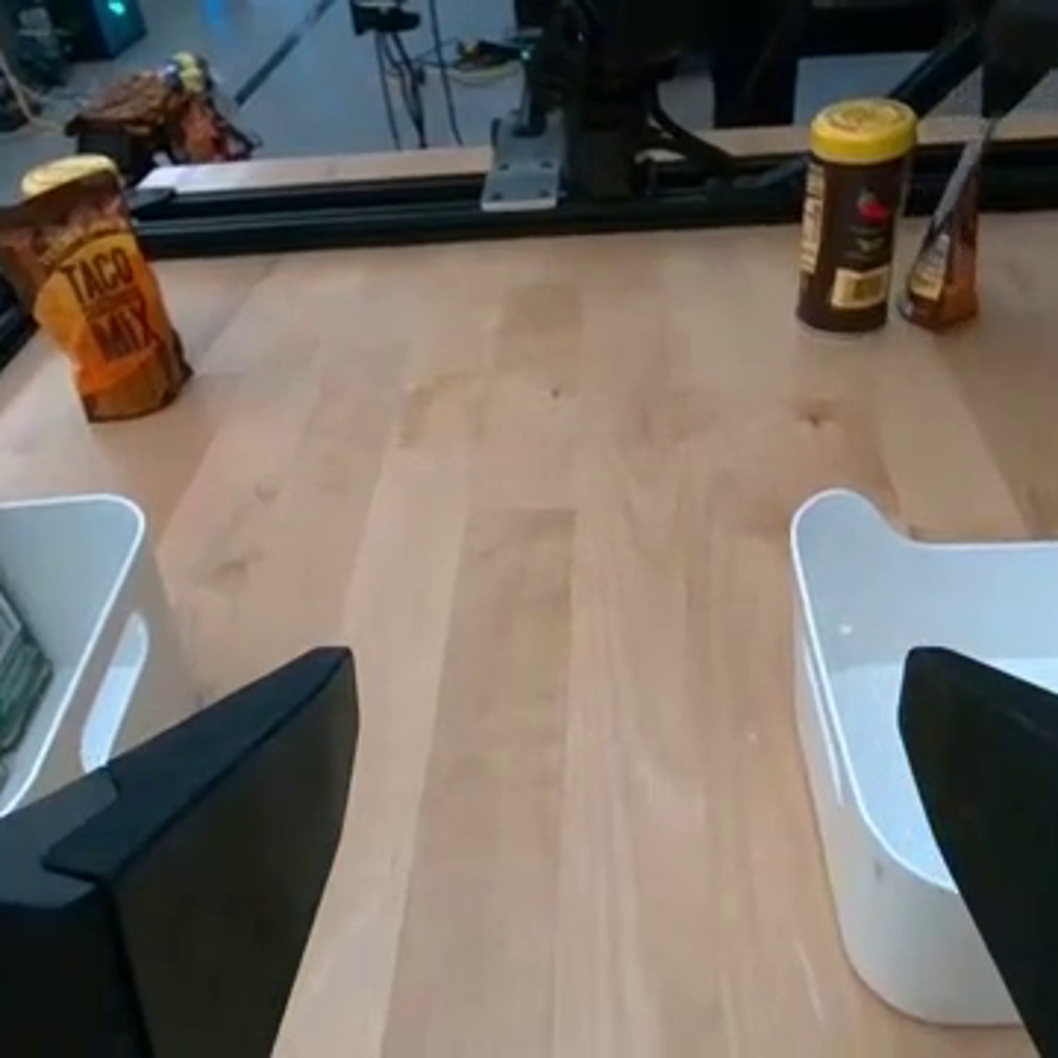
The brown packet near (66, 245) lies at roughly 45.9 cm from the camera.
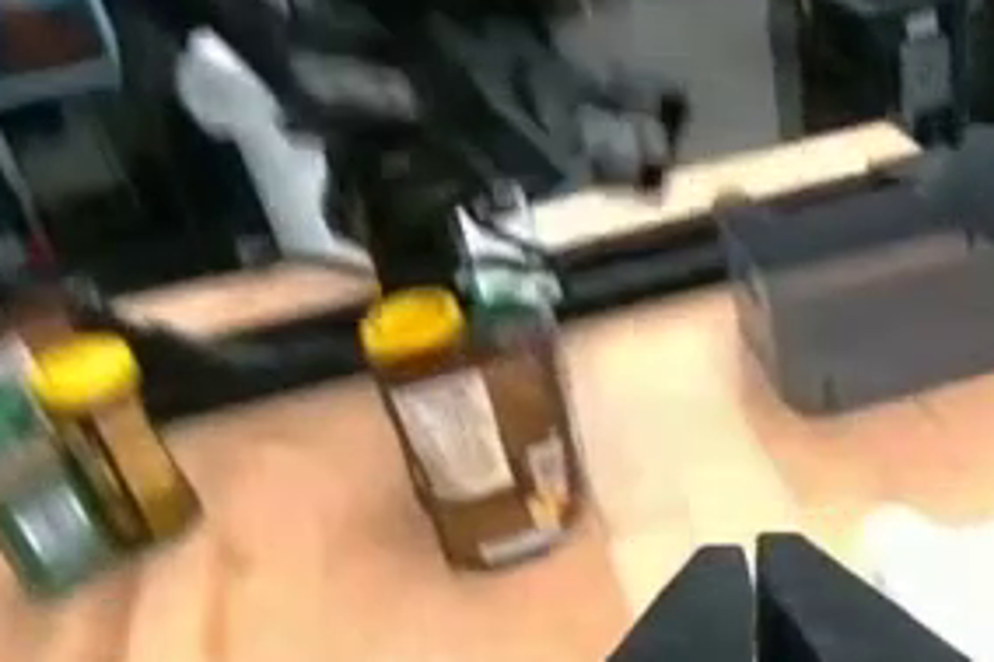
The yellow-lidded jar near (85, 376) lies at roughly 55.0 cm from the camera.
